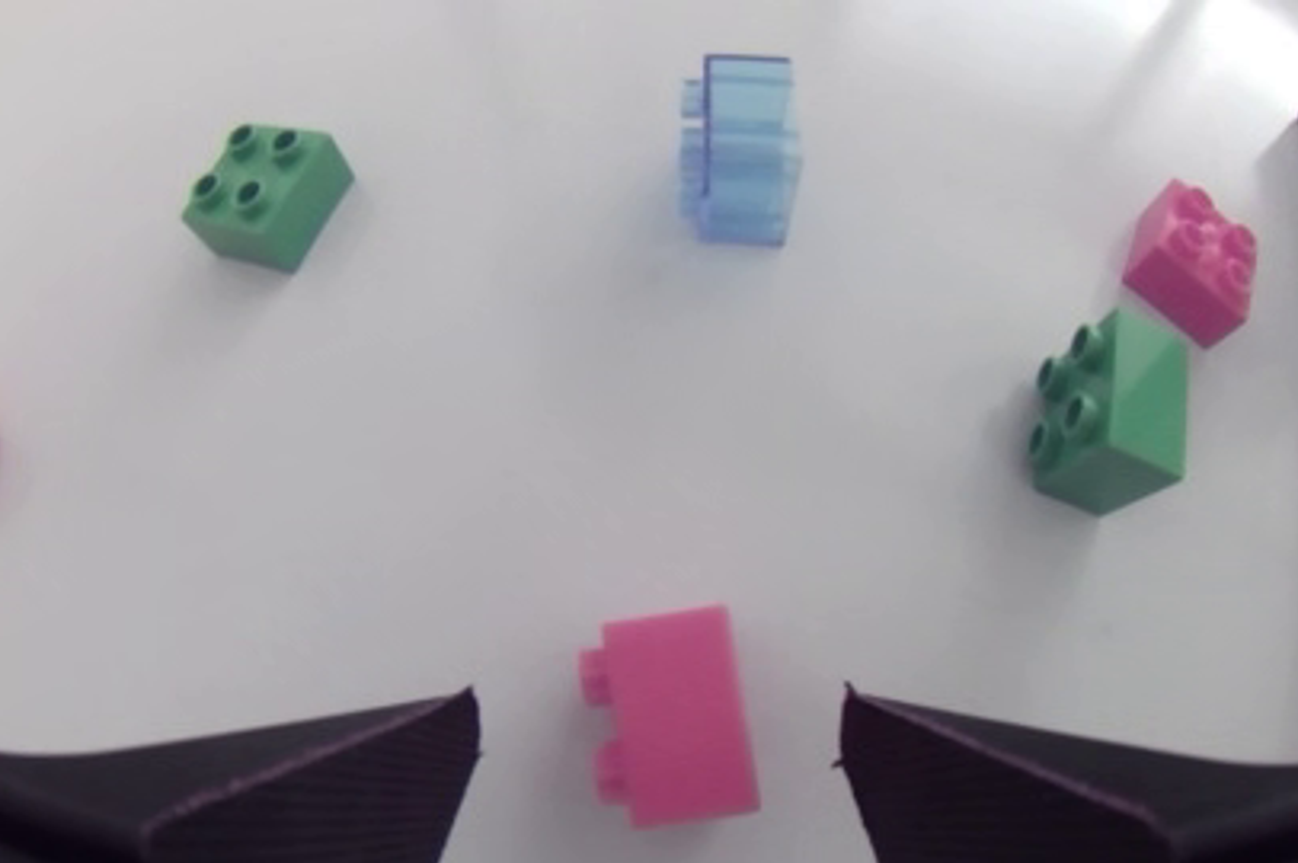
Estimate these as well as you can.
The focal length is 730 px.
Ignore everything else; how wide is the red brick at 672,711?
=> Approximately 0.020 meters.
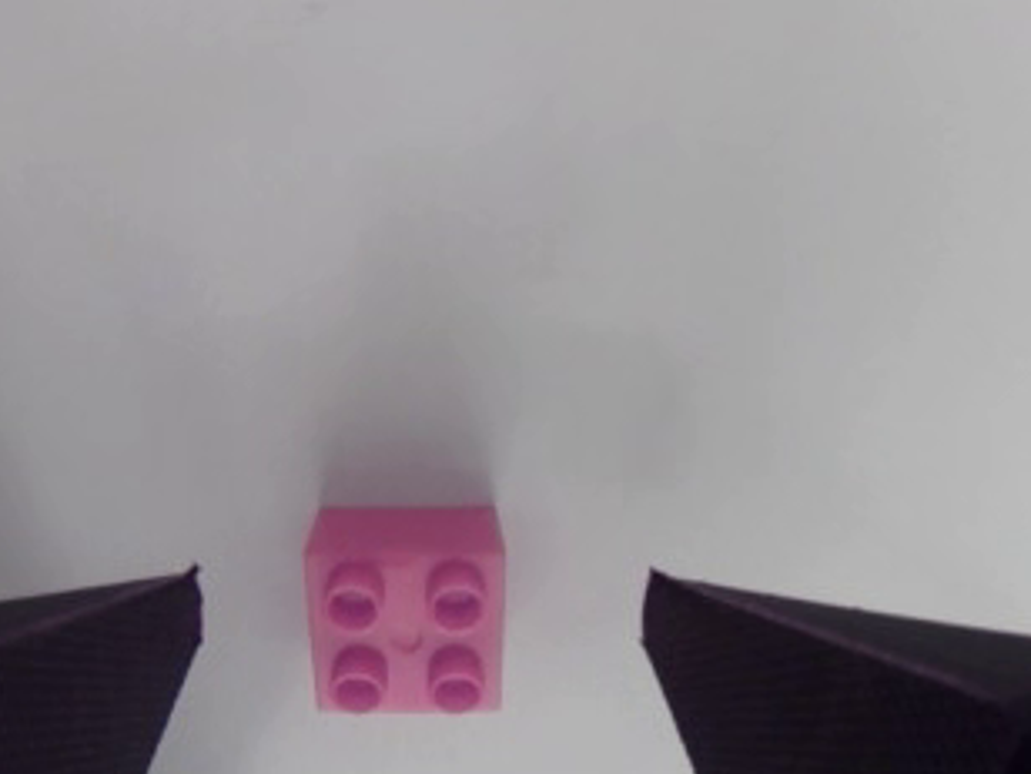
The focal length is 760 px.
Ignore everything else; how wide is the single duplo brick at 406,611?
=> Approximately 0.031 meters.
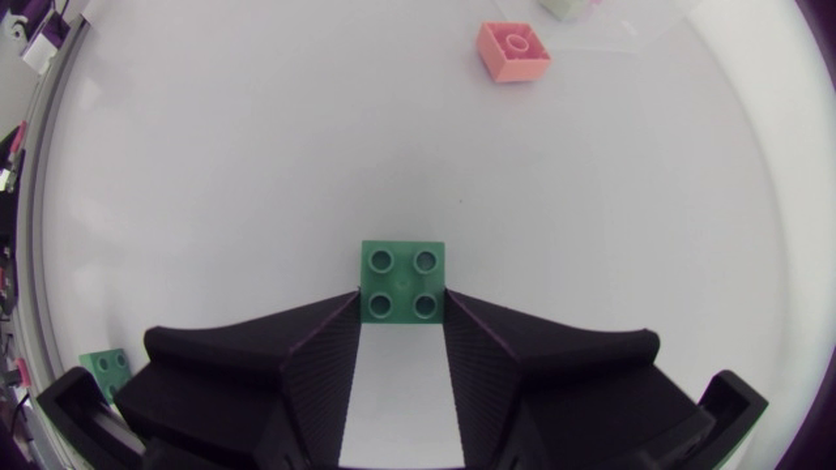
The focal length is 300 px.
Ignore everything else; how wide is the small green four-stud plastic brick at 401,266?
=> Approximately 0.030 meters.
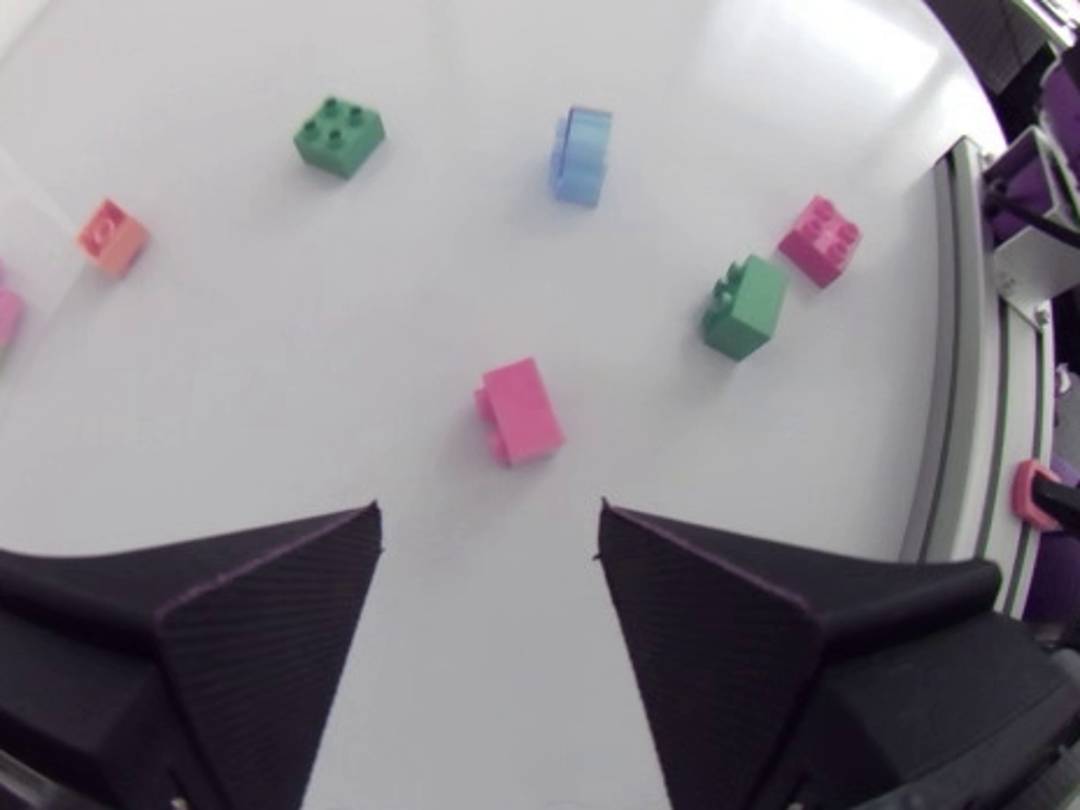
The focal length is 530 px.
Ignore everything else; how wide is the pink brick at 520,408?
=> Approximately 0.023 meters.
